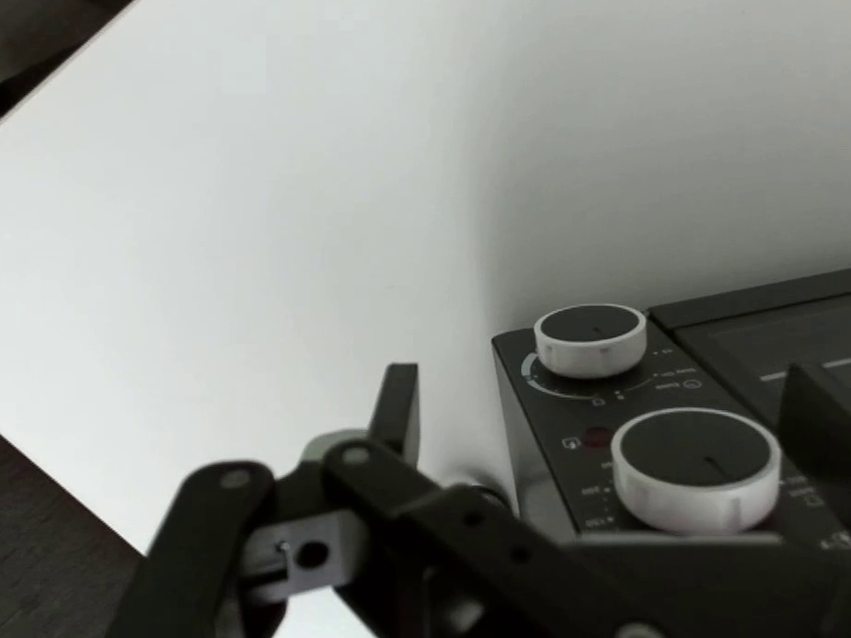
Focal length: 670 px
Edge to edge, the top knob at <592, 336> spans 4 centimetres.
Measured from the camera, the bottom knob at <698, 455> is 17 centimetres away.
Going straight from the top knob at <592, 336> to the bottom knob at <698, 455> covers 8 centimetres.
